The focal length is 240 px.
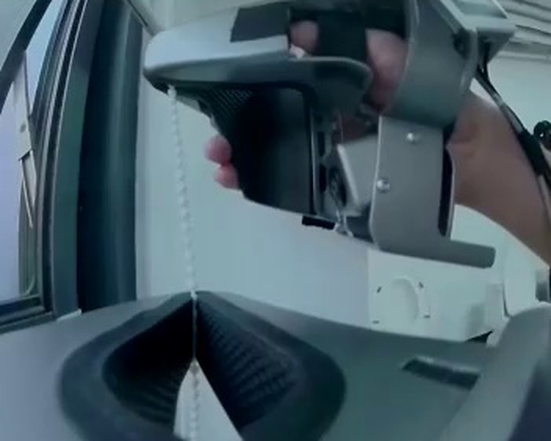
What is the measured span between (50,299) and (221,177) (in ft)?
0.600

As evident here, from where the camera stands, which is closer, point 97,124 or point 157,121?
point 97,124

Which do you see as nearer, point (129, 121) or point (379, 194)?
point (379, 194)

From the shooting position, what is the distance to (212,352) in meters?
0.079

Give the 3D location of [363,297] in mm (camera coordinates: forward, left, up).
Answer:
(225, -82, -71)

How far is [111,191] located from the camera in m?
0.189

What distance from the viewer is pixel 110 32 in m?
0.185

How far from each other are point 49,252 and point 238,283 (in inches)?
6.87

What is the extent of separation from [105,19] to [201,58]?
0.887 ft

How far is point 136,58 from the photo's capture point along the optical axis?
0.699 ft

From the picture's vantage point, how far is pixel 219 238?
0.223 metres

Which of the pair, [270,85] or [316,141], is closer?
[270,85]

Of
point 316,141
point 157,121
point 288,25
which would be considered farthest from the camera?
point 157,121

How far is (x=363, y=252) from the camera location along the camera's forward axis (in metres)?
0.224

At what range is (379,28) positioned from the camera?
0.102 metres

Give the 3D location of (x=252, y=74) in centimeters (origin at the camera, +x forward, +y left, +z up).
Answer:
(10.1, 0.7, 7.0)

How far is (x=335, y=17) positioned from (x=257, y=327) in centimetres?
14.0

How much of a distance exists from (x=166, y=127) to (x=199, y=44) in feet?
0.524

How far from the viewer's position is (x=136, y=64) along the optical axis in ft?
0.699

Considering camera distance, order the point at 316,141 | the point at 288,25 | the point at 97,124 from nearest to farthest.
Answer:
the point at 288,25 → the point at 316,141 → the point at 97,124

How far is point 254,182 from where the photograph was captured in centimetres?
14.0

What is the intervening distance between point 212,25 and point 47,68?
12.20 inches

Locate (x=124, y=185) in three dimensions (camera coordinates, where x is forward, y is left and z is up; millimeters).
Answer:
(201, 150, 33)
